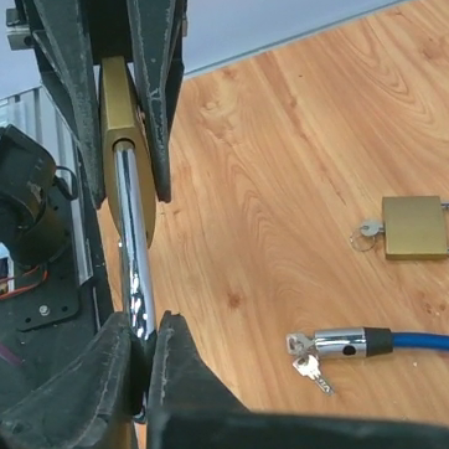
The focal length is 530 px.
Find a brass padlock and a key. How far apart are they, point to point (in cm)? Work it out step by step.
Brass padlock: pixel (412, 228), depth ≈ 48.2 cm
Key: pixel (306, 365), depth ≈ 44.6 cm
Gap across the image ≈ 15.8 cm
Depth gap = 48.2 − 44.6 = 3.6 cm
Total distance = √(gap across the image² + depth gap²) = √(15.8² + 3.6²) = 16.2 cm
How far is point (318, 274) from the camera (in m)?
0.495
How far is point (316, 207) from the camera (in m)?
0.538
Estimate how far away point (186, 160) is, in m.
0.621
